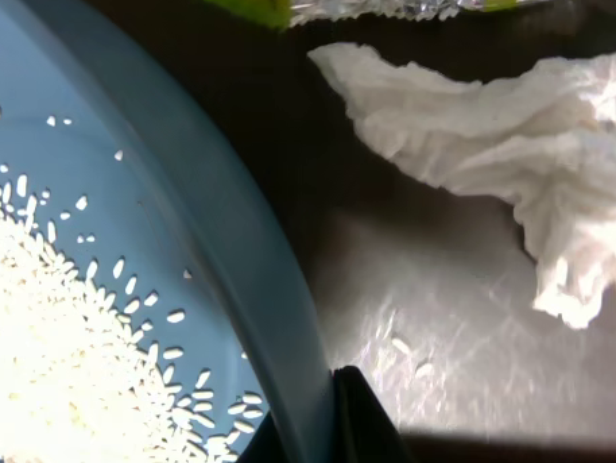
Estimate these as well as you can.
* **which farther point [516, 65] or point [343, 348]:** Point [343, 348].
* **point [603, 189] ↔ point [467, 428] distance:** 0.09 m.
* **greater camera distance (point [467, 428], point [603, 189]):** Point [467, 428].
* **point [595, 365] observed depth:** 0.13 m.
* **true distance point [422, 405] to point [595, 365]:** 0.05 m.
